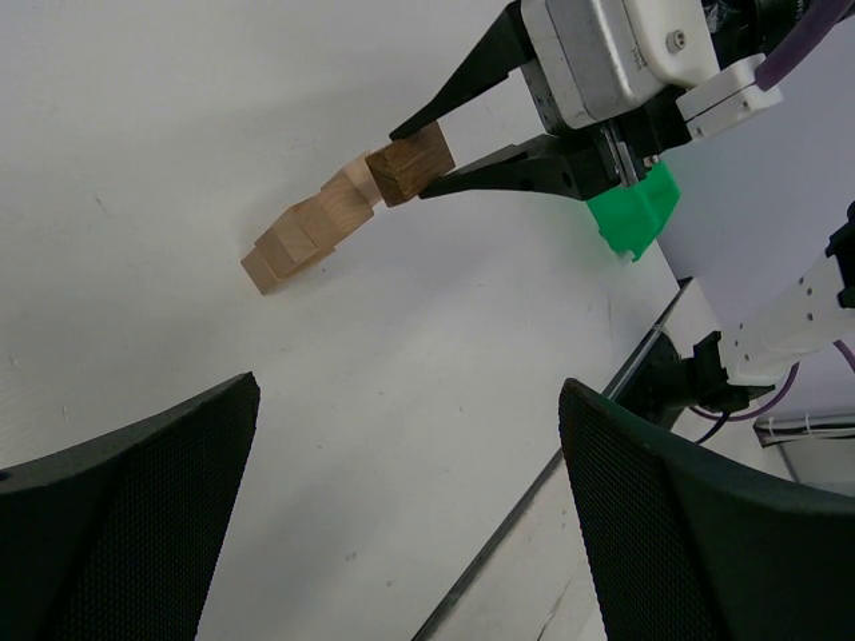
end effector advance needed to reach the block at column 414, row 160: 16.6 cm
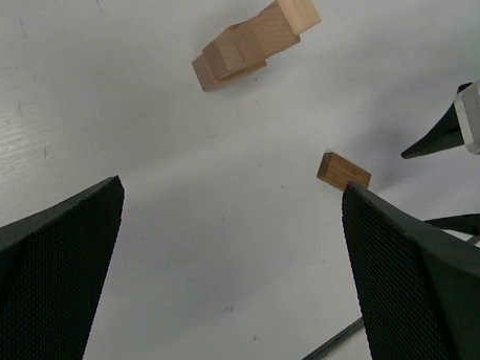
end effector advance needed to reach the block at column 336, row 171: 16.8 cm
